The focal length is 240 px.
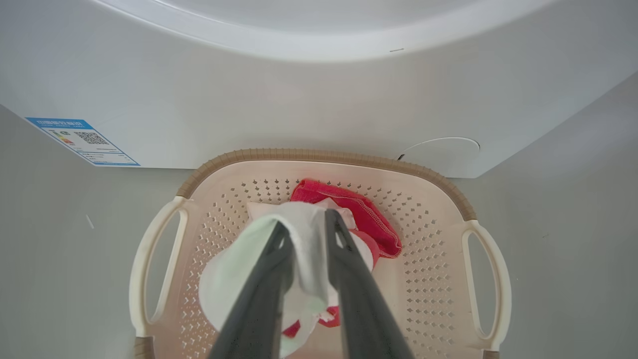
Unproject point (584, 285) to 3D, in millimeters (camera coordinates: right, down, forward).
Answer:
(480, 171, 410)

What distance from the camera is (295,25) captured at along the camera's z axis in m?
0.180

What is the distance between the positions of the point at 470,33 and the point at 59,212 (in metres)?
0.502

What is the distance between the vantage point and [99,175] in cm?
33.2

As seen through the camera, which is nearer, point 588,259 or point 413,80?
point 413,80

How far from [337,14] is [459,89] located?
12.8cm

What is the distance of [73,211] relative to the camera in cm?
31.2

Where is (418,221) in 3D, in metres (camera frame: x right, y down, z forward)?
(0.115, 0.035, 0.281)

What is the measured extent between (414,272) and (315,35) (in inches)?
10.24

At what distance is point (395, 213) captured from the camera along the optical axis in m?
0.313

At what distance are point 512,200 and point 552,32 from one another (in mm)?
371

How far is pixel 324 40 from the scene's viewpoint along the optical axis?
7.32 inches

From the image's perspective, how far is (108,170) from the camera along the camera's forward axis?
1.107 feet

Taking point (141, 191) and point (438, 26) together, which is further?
point (141, 191)

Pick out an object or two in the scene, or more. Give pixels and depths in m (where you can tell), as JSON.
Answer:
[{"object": "blue label", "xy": [82, 141]}, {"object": "basket", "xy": [319, 154], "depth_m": 0.250}]

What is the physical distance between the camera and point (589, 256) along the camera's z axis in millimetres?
432

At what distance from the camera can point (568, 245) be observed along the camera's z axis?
431 millimetres

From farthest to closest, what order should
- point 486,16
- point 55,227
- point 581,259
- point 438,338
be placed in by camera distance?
point 581,259
point 55,227
point 438,338
point 486,16
